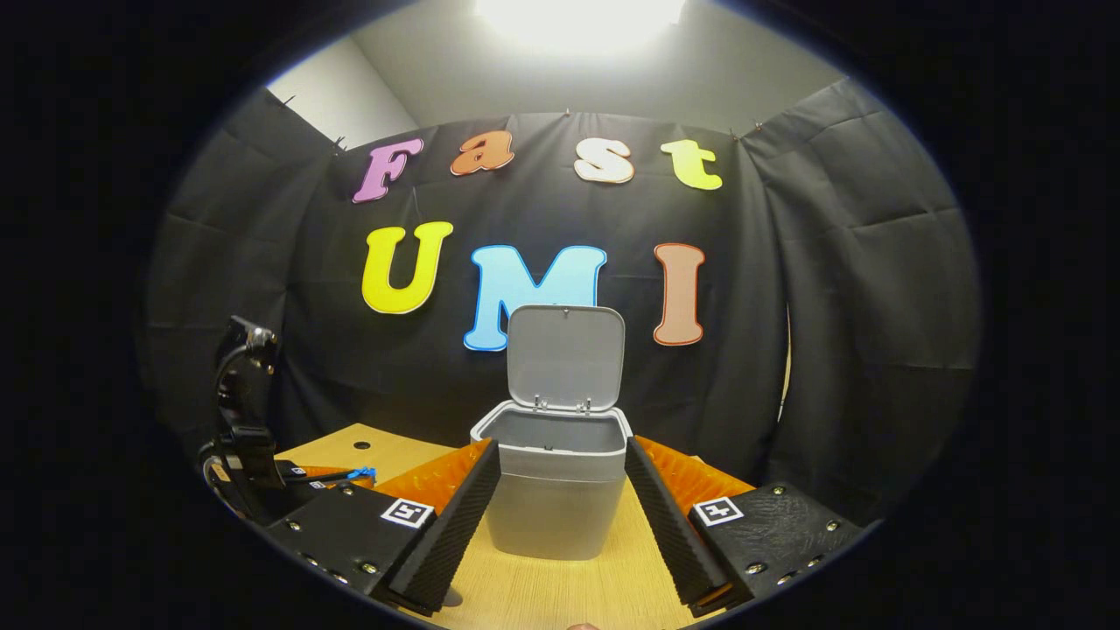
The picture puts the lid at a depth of 448 millimeters.
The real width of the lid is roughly 193 millimeters.
